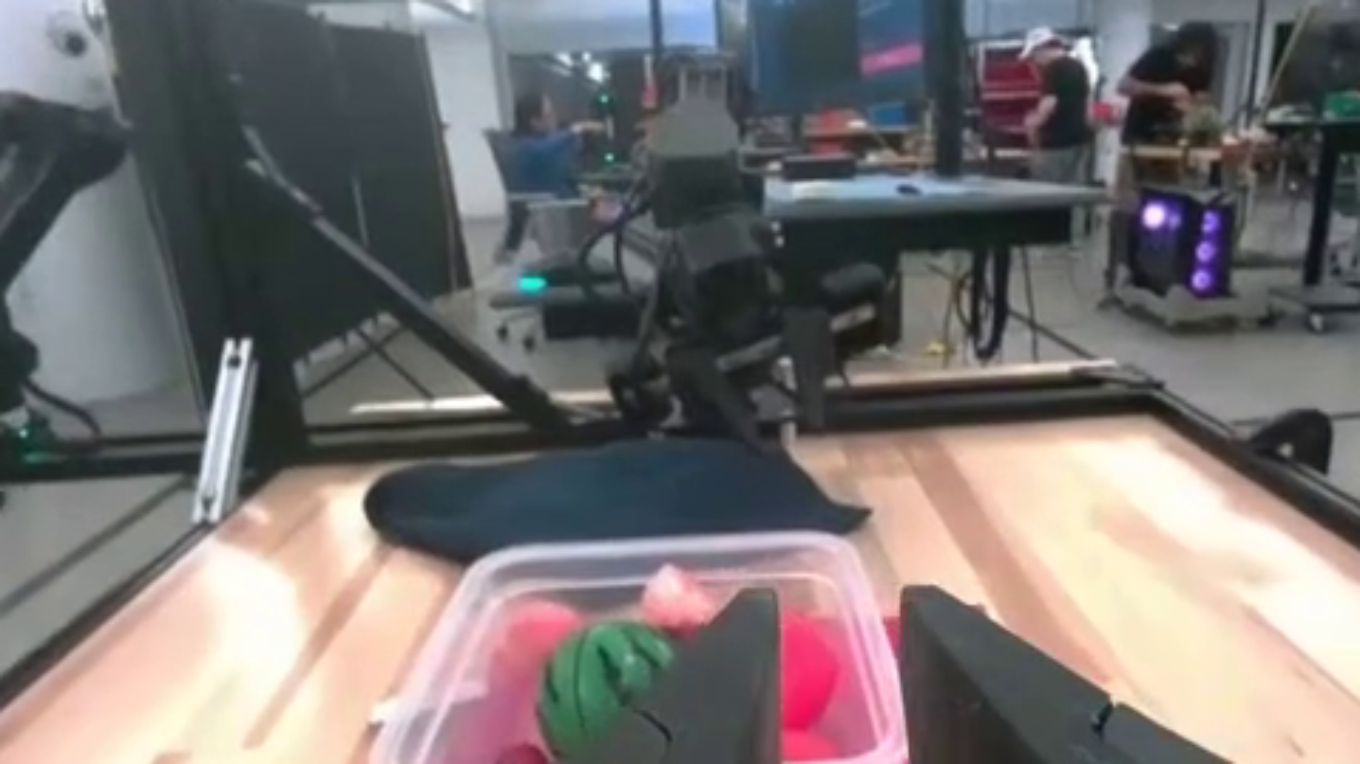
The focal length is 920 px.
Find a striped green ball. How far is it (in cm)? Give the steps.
Pixel: (609, 666)
Opposite edges: (539, 724), (648, 628)
Size in pixels = sqrt((648 - 539)^2 + (724 - 628)^2) = 145 px
True size: about 5.3 cm
Depth = focal length * true size / size in pixels = 920 * 5.3 / 145 = 33.6 cm
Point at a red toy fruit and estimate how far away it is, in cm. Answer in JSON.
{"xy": [810, 660], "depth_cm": 36.3}
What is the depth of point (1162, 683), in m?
0.42
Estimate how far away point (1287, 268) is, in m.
4.22
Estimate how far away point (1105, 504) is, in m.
0.61
